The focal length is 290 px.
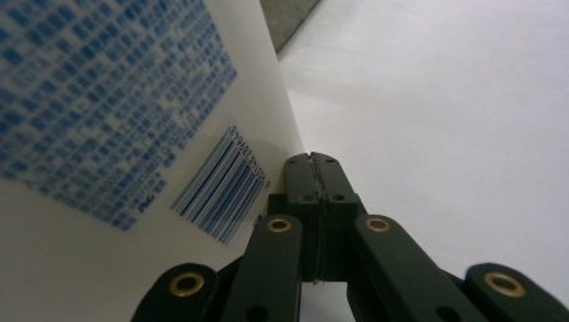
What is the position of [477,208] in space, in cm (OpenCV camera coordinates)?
(8.0, 1.9, 11.9)

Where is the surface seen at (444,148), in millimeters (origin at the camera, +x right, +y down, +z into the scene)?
(75, -6, 135)

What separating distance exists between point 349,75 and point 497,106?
7.5 cm

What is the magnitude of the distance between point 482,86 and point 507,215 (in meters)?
0.069

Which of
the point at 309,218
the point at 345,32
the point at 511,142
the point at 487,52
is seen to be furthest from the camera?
the point at 345,32

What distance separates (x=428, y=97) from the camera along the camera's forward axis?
15.1 cm

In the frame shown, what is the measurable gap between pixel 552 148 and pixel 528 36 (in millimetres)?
72

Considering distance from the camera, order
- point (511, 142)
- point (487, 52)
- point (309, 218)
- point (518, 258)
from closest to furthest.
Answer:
point (309, 218) → point (518, 258) → point (511, 142) → point (487, 52)

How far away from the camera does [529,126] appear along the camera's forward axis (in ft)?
0.432

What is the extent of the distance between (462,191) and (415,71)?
7.3 cm

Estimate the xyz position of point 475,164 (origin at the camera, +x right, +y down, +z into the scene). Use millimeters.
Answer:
(85, 1, 128)

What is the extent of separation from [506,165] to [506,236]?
0.032 m

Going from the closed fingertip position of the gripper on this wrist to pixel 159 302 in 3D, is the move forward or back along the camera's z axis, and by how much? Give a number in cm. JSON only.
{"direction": "back", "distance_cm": 6.0}

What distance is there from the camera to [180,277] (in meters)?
0.058

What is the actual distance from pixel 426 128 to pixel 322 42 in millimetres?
89

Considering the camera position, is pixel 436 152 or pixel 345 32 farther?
pixel 345 32

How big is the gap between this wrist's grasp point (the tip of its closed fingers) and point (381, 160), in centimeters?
4.7

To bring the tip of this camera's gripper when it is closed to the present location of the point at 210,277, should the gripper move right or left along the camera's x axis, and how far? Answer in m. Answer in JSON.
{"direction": "left", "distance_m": 0.024}

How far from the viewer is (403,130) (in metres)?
0.144

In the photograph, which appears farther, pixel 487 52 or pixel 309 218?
pixel 487 52

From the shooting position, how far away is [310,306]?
0.368ft

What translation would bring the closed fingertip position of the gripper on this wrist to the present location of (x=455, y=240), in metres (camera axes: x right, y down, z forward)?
(0.059, 0.023, 0.002)

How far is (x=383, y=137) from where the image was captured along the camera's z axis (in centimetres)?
14.5

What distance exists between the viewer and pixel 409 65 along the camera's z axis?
16.4 cm

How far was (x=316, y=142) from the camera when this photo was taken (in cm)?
15.2

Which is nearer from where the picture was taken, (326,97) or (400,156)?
(400,156)

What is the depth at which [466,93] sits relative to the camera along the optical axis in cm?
14.8
